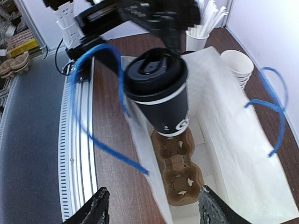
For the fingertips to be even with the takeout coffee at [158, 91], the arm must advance 0.105 metres.
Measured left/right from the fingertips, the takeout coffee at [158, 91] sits 0.006 metres to the right.
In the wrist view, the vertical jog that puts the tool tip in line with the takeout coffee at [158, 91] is 0.037 metres up.
